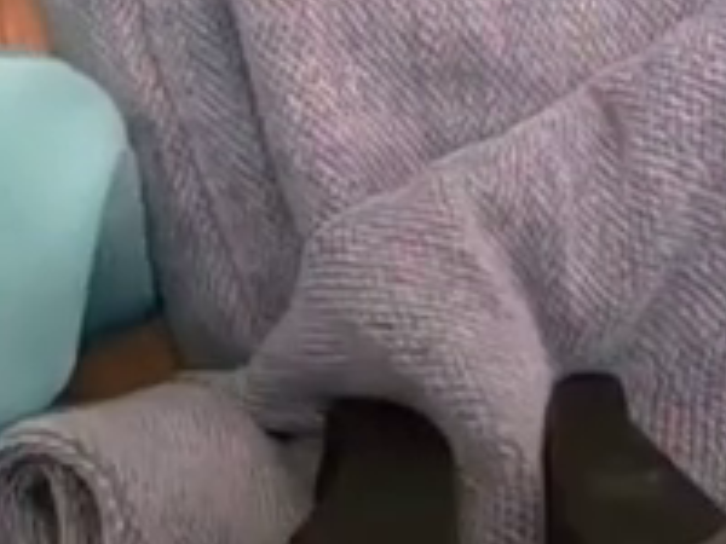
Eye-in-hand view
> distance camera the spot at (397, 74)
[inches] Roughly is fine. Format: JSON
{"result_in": 5}
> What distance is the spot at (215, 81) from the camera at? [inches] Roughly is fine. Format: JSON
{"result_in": 5}
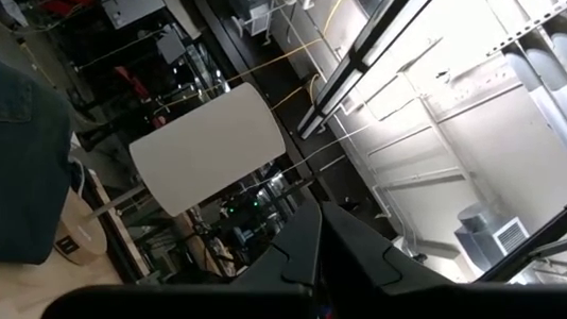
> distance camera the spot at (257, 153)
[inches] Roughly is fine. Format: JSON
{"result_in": 26}
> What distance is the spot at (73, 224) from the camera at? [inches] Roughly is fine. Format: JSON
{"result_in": 23}
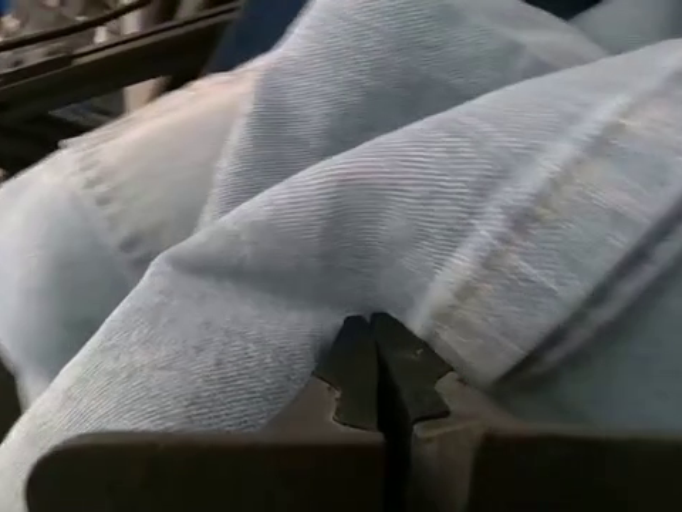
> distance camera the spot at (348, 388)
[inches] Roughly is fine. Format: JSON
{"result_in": 3}
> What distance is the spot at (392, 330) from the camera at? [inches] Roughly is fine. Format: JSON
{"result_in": 4}
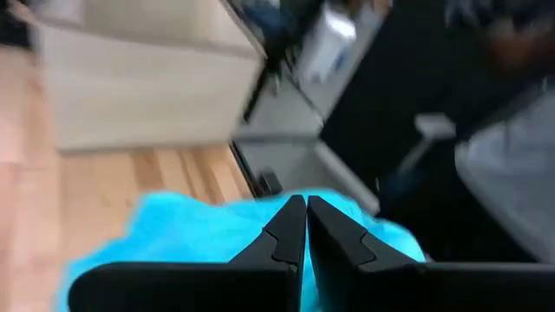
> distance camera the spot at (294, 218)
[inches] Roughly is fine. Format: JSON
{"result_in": 3}
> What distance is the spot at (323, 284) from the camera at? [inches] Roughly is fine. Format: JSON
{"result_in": 3}
